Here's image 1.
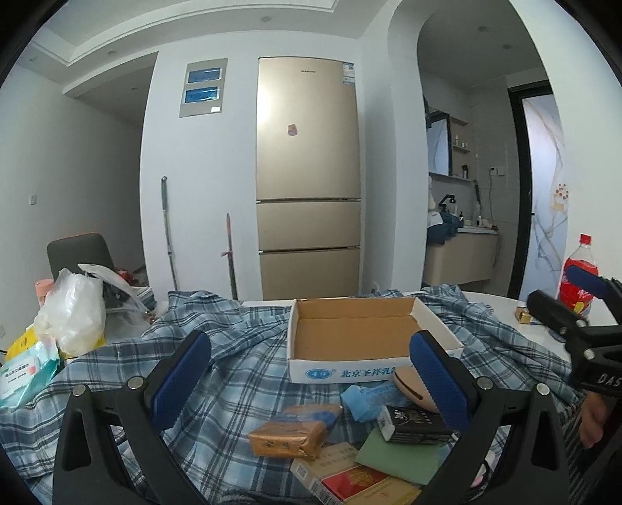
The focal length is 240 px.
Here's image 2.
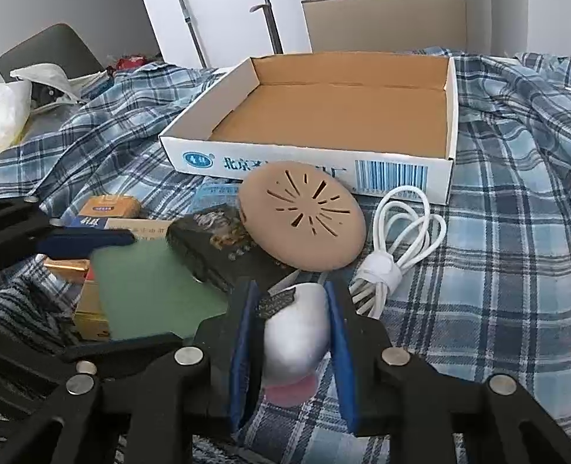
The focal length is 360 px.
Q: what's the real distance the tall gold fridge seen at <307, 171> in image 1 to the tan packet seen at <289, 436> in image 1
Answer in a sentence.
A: The straight-line distance between the tall gold fridge seen at <307, 171> in image 1 and the tan packet seen at <289, 436> in image 1 is 111.6 cm.
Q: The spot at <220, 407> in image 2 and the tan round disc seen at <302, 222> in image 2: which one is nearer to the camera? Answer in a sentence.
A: Weighing the spot at <220, 407> in image 2 against the tan round disc seen at <302, 222> in image 2 for camera distance, the nearer is the spot at <220, 407> in image 2.
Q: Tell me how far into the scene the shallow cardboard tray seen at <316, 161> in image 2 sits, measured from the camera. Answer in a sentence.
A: The shallow cardboard tray seen at <316, 161> in image 2 has a depth from the camera of 23.5 cm.
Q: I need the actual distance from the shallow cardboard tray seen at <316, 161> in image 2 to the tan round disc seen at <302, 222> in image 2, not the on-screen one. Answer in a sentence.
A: Between the shallow cardboard tray seen at <316, 161> in image 2 and the tan round disc seen at <302, 222> in image 2, the distance is 5.3 cm.
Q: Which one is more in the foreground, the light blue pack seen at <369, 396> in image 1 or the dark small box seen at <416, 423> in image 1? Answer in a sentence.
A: Between the light blue pack seen at <369, 396> in image 1 and the dark small box seen at <416, 423> in image 1, the one closer to the camera is the dark small box.
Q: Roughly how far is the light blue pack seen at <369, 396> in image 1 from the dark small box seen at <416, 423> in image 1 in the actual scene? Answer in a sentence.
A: The straight-line distance between the light blue pack seen at <369, 396> in image 1 and the dark small box seen at <416, 423> in image 1 is 6.0 cm.
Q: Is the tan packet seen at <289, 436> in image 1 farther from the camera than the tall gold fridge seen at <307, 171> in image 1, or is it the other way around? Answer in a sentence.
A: For the tan packet seen at <289, 436> in image 1 versus the tall gold fridge seen at <307, 171> in image 1, the deeper object is the tall gold fridge.
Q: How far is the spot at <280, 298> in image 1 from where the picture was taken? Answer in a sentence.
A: The camera depth at the spot at <280, 298> in image 1 is 123.3 cm.
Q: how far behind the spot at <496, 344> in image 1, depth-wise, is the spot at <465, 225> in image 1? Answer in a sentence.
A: From the viewpoint, the spot at <465, 225> in image 1 is farther than the spot at <496, 344> in image 1 by approximately 151.6 cm.
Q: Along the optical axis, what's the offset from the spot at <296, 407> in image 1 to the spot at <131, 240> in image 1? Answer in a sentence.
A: Depth-wise, the spot at <131, 240> in image 1 exceeds the spot at <296, 407> in image 1 by 256.3 cm.
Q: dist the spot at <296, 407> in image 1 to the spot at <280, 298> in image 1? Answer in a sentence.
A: The spot at <296, 407> in image 1 and the spot at <280, 298> in image 1 sit about 103.6 cm from each other.
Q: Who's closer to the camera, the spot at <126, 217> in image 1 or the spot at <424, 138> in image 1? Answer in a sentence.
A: Of the spot at <126, 217> in image 1 and the spot at <424, 138> in image 1, the camera is closer to the spot at <424, 138> in image 1.
